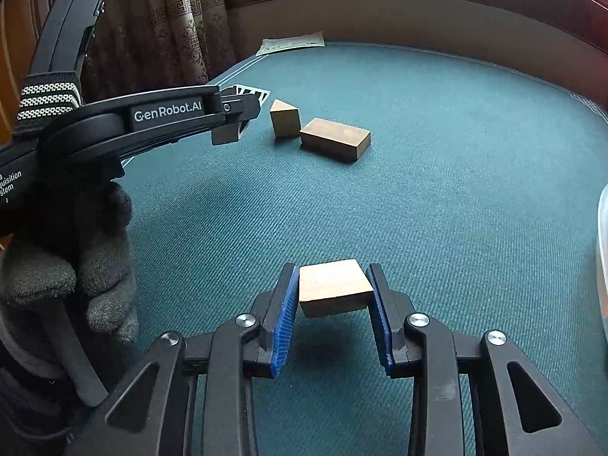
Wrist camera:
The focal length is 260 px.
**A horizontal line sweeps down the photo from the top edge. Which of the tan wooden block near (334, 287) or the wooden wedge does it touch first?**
The wooden wedge.

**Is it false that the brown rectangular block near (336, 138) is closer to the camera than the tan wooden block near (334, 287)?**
Yes.

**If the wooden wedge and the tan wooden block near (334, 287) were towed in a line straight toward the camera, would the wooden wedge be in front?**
No.

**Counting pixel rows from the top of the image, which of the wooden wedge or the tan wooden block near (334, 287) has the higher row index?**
The tan wooden block.

